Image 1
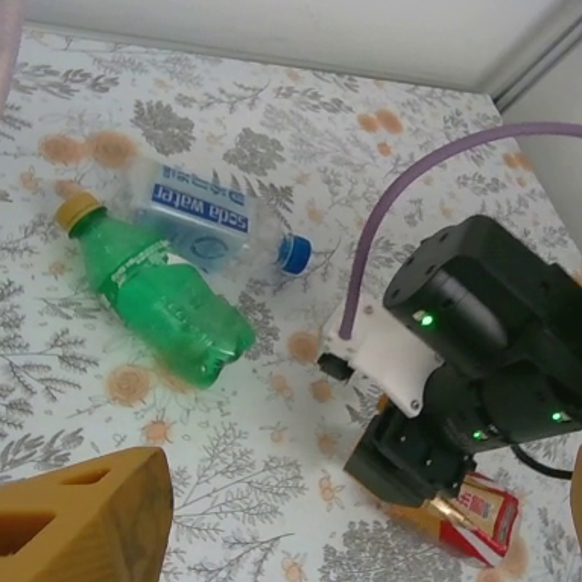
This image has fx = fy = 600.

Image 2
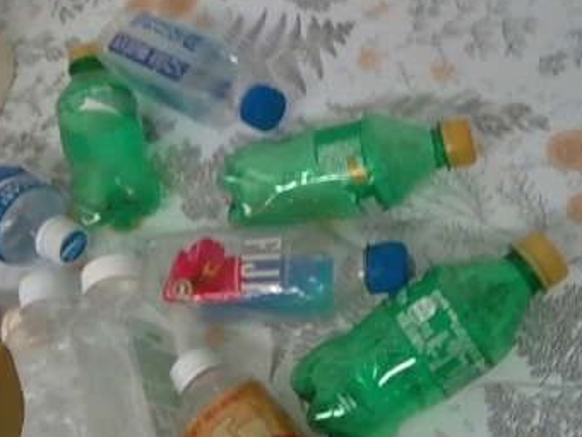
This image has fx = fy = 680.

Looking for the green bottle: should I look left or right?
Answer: Right.
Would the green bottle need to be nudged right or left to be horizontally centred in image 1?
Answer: Right.
